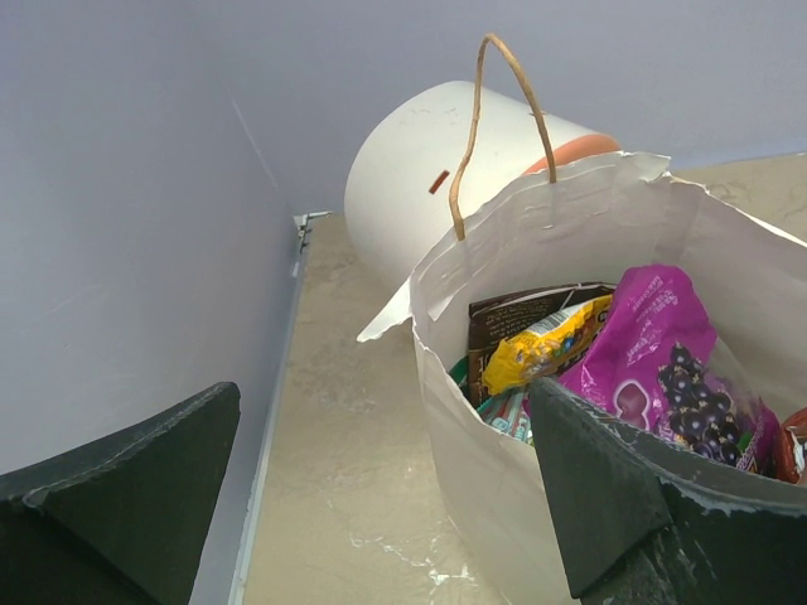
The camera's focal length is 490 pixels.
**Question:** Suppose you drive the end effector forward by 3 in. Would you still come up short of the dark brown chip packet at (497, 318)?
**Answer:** Yep

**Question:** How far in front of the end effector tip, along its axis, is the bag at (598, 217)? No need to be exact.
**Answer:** 7 in

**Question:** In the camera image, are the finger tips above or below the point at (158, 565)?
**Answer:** Above

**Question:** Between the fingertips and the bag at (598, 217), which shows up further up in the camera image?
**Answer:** The bag at (598, 217)

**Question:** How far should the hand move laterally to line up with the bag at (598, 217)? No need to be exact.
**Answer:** Right by 5 in

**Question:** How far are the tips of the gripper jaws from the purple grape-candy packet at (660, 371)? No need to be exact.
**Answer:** 9 in

